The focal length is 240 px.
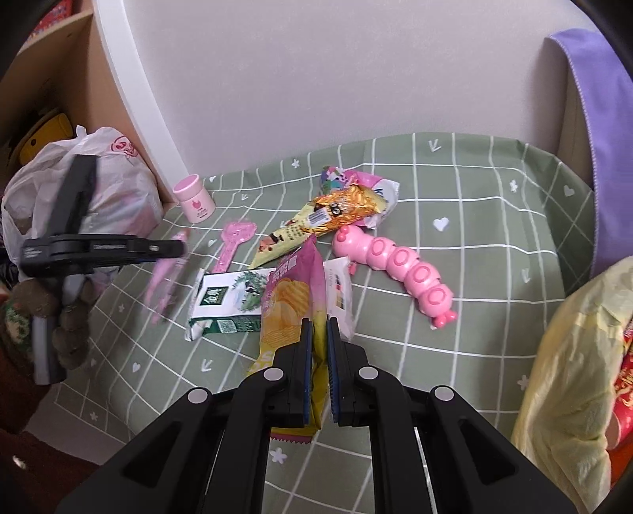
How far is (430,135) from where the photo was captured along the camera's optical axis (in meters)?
0.225

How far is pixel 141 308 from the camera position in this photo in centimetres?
26.4

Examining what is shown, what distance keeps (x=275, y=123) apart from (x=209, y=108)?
12.1 centimetres

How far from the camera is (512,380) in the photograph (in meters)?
0.137

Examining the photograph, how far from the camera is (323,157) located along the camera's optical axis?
0.300 m

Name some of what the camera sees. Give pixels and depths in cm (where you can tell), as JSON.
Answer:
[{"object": "chip bag", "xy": [291, 301]}, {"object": "worktop", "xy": [475, 348], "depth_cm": 16.7}]

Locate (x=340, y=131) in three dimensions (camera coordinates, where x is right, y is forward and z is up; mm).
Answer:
(30, 279, 171)

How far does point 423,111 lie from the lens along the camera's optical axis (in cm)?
22.0

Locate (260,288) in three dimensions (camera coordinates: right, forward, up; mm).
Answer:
(-50, 216, -20)

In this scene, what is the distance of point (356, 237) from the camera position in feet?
0.765

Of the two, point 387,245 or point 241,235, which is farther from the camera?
point 241,235

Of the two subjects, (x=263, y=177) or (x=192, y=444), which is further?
(x=263, y=177)

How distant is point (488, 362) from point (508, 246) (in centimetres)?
10.4

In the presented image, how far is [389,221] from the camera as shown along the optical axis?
0.245 metres

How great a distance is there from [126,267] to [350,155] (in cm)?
39.5

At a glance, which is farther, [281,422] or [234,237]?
[234,237]

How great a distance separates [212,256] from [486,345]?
318mm

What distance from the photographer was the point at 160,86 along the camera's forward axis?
270mm
